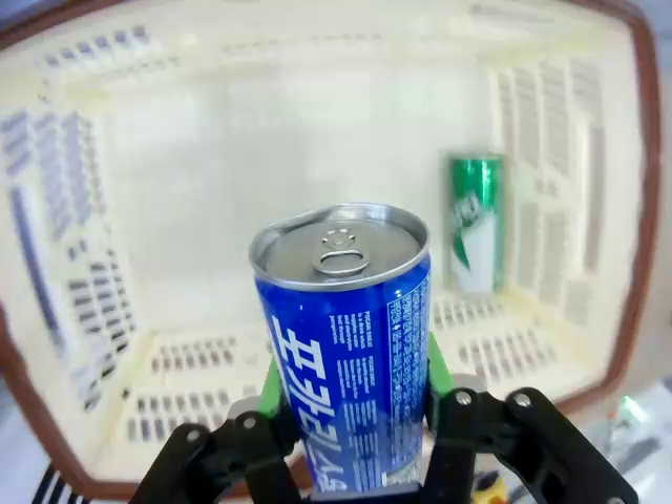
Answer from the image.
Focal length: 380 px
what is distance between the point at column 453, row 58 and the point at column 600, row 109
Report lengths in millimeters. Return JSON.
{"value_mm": 164}
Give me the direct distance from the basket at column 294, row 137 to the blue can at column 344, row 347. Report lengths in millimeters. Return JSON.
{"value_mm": 268}
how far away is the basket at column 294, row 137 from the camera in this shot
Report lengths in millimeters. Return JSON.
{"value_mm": 322}
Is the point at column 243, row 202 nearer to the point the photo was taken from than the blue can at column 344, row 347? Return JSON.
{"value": false}
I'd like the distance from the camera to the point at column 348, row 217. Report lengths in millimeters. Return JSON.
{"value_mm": 115}
